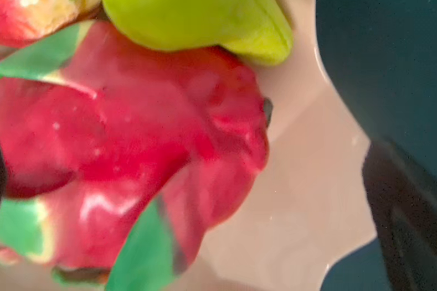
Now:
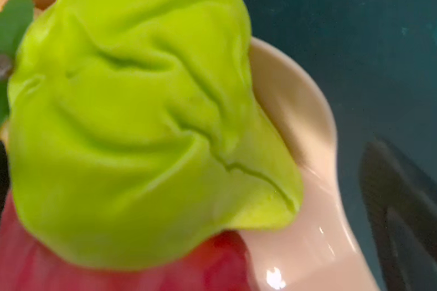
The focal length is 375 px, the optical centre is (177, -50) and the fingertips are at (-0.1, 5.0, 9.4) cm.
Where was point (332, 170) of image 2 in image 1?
[312, 23]
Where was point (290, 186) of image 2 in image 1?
[283, 29]
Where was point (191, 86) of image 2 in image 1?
out of view
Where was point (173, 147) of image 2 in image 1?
out of view
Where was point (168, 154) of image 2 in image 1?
out of view
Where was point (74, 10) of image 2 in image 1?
out of view
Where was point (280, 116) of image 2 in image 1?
out of view
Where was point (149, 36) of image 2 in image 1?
out of view
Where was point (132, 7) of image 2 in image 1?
out of view
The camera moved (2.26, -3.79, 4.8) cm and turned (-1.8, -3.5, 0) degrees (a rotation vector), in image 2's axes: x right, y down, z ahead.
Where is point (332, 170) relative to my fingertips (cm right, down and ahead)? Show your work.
In image 1: (312, 23)
Lens distortion: small
With the camera's turn undone = (312, 23) rotated by (1.8, 3.5, 0) degrees = (338, 12)
Parallax in y = 12 - 170 = -158 px
Pixels from centre = 12 - (-50) = 62 px
Depth = (focal length * move down - pixels from centre * move ahead) / parallax = (375 * (-3.79) - 62 * 4.8) / (-158) = (-1421.25 - 297.6) / (-158) = -1718.85 / (-158) = 10.9 cm
Right of the camera: about 4.5 cm
Down from the camera: about 6.0 cm
Offset = (right, down, depth) - fingertips = (4.5, 6.0, 10.9) - (-0.1, 5.0, 9.4) = (4.6, 1.0, 1.5) cm
Would the fingertips close on that exact spot? maybe
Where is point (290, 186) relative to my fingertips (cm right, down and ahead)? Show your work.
In image 1: (283, 29)
Lens distortion: small
With the camera's turn undone = (283, 29) rotated by (1.8, 3.5, 0) degrees = (307, 18)
Parallax in y = 18 - 186 = -168 px
Pixels from centre = 18 - (-50) = 68 px
Depth = (focal length * move down - pixels from centre * move ahead) / parallax = (375 * (-3.79) - 68 * 4.8) / (-168) = (-1421.25 - 326.4) / (-168) = -1747.65 / (-168) = 10.4 cm
Right of the camera: about 3.1 cm
Down from the camera: about 6.2 cm
Offset = (right, down, depth) - fingertips = (3.1, 6.2, 10.4) - (-0.1, 5.0, 9.4) = (3.2, 1.2, 1.0) cm
Would the fingertips close on that exact spot? maybe
